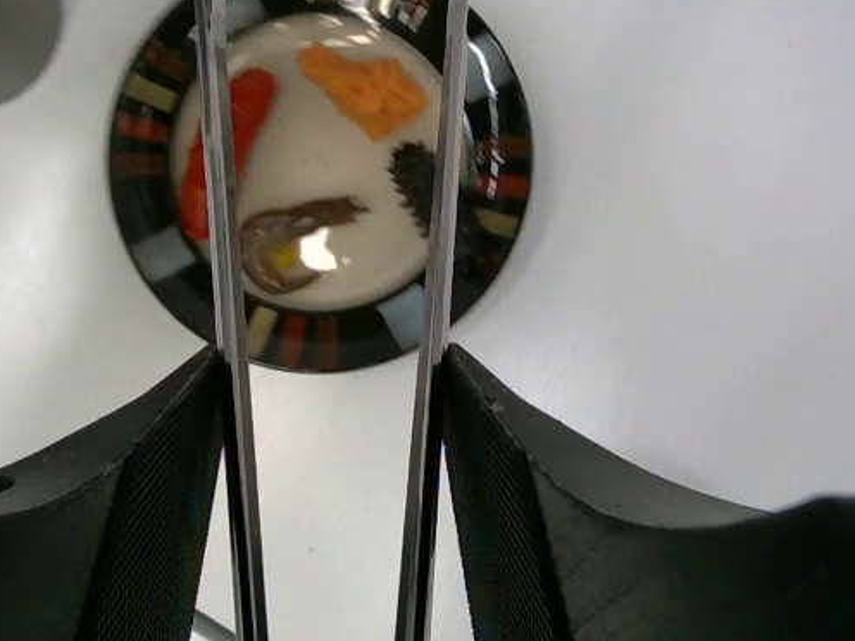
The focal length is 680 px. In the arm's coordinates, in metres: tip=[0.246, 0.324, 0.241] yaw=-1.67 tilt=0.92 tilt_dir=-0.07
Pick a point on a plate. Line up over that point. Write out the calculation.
Plate: pixel (340, 176)
Where the gripper would land: (351, 316)
Error right in the image: about -0.007 m
Error up in the image: about 0.076 m
Image right, in the arm's axes = (cos(yaw), sin(yaw)) = (cos(-1.67), sin(-1.67)) = (-0.099, -0.995)
Image up, in the arm's axes = (-sin(yaw), cos(yaw)) = (0.995, -0.099)
Move = error right * image right + error up * image up = -0.007 * (-0.099, -0.995) + 0.076 * (0.995, -0.099) = (0.076, -0.001) m
New position = tip + move = (0.246, 0.324) + (0.076, -0.001) = (0.322, 0.323) m
Length of the move = sqrt(0.076^2 + (-0.001)^2) = 0.076 m
Lined up before the move (within 0.02 m)? 0.076 >= 0.02, so no
